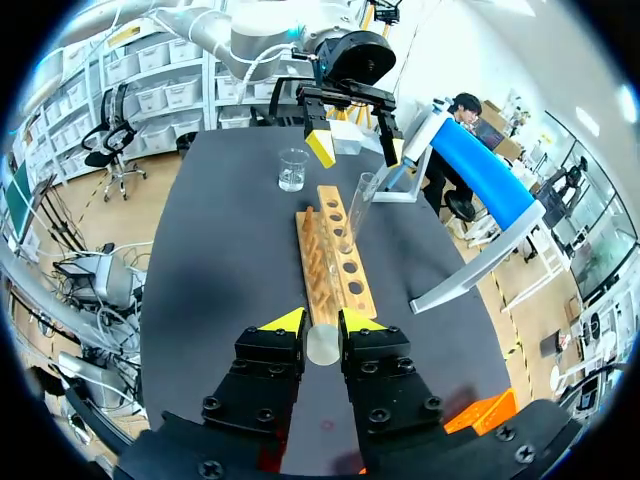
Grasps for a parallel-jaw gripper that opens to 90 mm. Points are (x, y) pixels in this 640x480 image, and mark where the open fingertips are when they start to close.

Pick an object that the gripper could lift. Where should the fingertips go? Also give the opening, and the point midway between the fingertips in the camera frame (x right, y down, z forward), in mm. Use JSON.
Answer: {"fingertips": [[274, 166], [310, 169]], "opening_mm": 83, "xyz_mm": [-71, -146, 452]}

